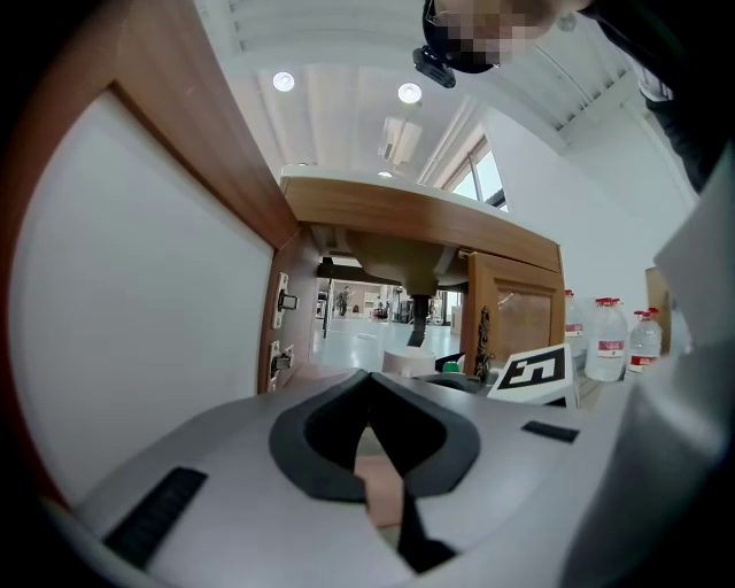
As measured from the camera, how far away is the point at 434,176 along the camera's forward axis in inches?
184.67

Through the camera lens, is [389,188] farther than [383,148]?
No

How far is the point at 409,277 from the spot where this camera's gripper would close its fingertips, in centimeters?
26.4

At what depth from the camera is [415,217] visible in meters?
0.216

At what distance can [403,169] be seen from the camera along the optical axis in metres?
5.143

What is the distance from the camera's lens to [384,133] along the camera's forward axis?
3.894m

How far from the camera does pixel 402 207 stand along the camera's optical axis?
8.51 inches

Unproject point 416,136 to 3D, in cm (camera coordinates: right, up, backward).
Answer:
(139.1, 431.4, -374.6)

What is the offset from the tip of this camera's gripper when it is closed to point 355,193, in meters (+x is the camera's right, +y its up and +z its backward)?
(-0.022, 0.182, -0.100)

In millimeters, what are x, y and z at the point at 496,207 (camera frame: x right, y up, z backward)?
(2594, 1669, -2760)

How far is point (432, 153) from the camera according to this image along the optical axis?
13.256 ft

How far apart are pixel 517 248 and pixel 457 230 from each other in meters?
0.129

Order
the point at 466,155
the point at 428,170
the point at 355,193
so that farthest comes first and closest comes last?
1. the point at 428,170
2. the point at 466,155
3. the point at 355,193

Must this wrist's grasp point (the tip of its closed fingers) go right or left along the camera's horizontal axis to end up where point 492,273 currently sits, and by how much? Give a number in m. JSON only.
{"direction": "right", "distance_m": 0.174}

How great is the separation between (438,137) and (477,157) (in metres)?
1.328

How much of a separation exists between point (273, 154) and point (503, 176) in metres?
7.192

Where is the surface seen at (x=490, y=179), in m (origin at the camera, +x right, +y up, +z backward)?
(2.668, 2.386, -2.842)

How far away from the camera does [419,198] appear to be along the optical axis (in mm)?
221

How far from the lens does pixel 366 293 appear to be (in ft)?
21.590

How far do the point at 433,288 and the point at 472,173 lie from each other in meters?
4.772

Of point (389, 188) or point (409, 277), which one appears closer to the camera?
point (389, 188)

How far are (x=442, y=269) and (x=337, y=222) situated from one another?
217 mm

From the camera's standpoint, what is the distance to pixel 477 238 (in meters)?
0.225

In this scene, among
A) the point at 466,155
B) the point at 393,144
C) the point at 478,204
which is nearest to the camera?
the point at 478,204

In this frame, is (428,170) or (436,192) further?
(428,170)

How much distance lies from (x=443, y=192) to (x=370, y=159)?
674.5cm
